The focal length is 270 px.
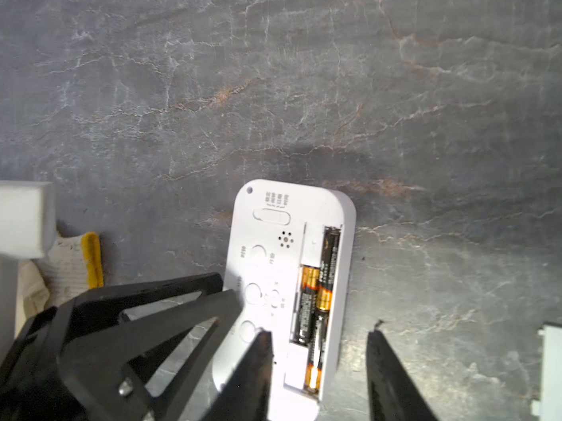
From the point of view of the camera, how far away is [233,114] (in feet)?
0.785

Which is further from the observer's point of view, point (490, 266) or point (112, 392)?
point (490, 266)

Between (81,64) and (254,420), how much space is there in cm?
37.8

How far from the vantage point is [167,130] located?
26.8 centimetres

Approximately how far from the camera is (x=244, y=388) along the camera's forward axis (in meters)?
0.072

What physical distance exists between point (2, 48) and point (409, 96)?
49.1cm

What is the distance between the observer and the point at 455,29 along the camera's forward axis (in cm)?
16.7

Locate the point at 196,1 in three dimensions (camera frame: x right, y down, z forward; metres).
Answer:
(-0.078, -0.185, 0.257)

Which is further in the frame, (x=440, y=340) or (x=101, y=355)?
(x=440, y=340)

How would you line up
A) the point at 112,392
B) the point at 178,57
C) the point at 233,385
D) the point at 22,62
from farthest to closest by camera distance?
1. the point at 22,62
2. the point at 178,57
3. the point at 112,392
4. the point at 233,385

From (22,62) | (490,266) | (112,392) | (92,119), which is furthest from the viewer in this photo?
(22,62)

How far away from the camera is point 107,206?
298 mm

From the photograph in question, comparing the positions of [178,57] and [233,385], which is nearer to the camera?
[233,385]

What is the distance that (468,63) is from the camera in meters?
0.164

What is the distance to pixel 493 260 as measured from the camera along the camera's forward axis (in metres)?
0.159

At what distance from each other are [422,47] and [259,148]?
143 mm

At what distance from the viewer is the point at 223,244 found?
242 millimetres

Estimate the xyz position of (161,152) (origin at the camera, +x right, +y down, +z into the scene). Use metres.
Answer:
(-0.111, -0.053, 0.271)

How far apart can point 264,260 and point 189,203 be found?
11.6 centimetres

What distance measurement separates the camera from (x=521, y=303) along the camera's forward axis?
15.2 centimetres

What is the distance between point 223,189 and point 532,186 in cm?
22.7

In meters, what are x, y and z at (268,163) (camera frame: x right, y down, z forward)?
(-0.009, -0.037, 0.225)

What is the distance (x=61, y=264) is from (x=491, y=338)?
1.244ft
